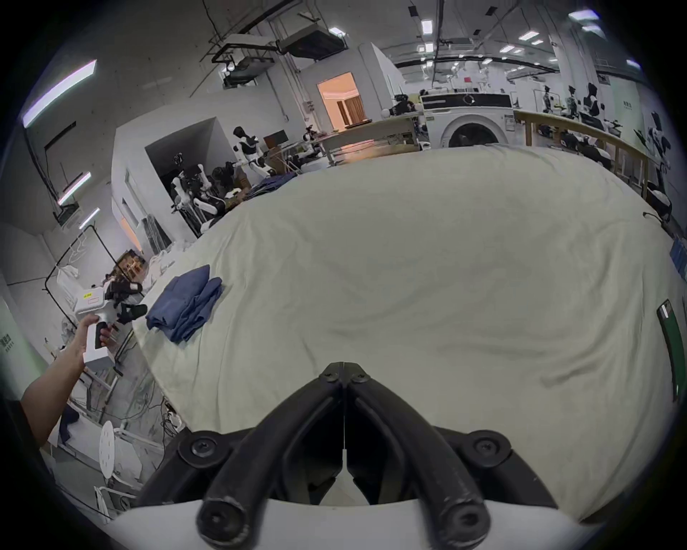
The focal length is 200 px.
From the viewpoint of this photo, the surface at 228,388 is 20.5 centimetres away.
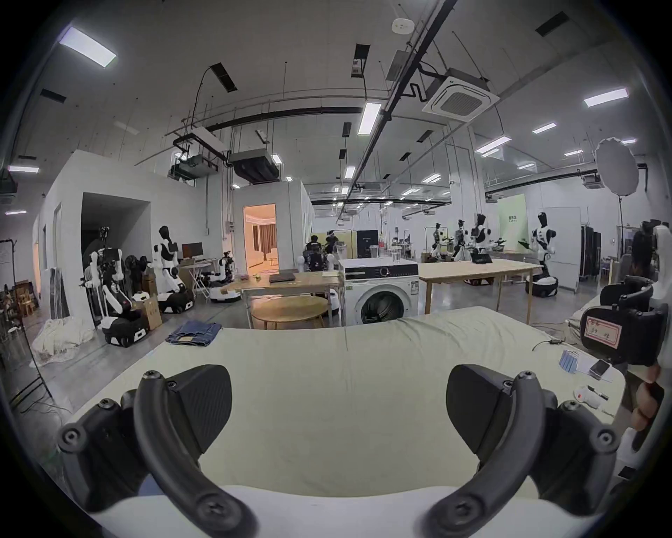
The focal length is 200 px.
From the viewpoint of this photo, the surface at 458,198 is 566.4 centimetres away.
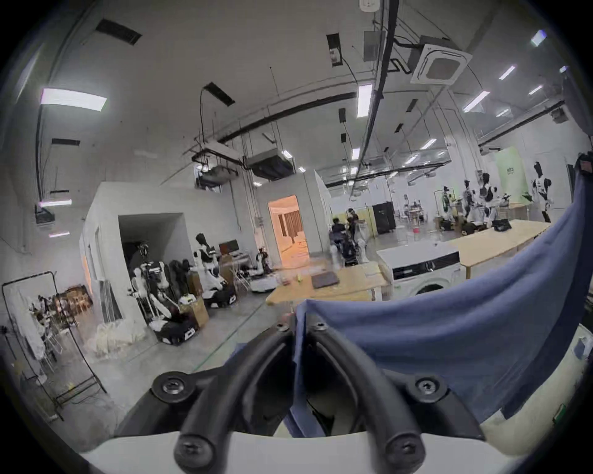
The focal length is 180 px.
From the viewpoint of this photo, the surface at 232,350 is 172.1 centimetres away.
